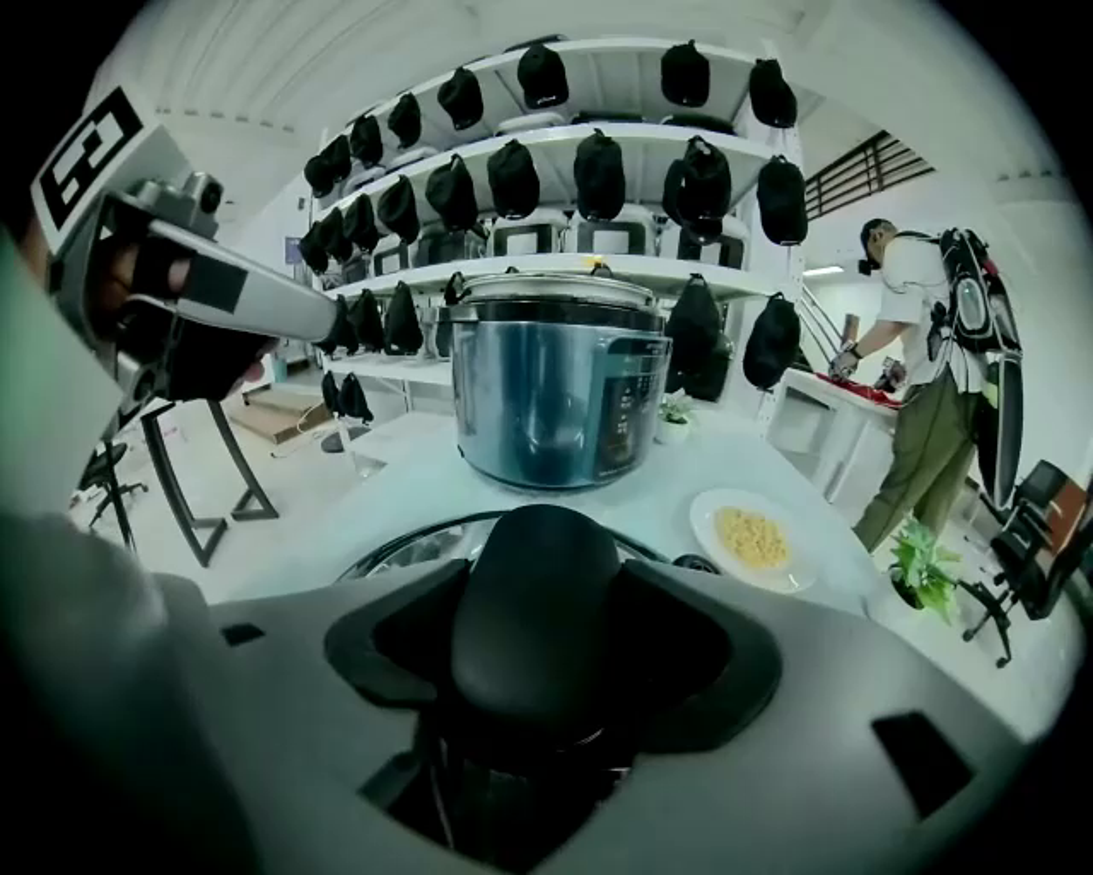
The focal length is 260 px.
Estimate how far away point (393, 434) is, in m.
1.478
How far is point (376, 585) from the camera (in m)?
0.071
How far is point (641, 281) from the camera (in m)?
0.699
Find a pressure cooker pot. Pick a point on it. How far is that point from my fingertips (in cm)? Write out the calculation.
Where the fingertips would meet: pixel (528, 556), depth ≈ 10.7 cm
Pressure cooker pot: pixel (559, 363), depth ≈ 19.7 cm
Forward = object depth - fingertip depth = 19.7 - 10.7 = 9.0 cm
Right of the fingertips ≈ 1.9 cm
Down from the fingertips ≈ -10.9 cm
Distance = √(forward² + right² + down²) = √(9.0² + 1.9² + (-10.9)²) = 14.3 cm
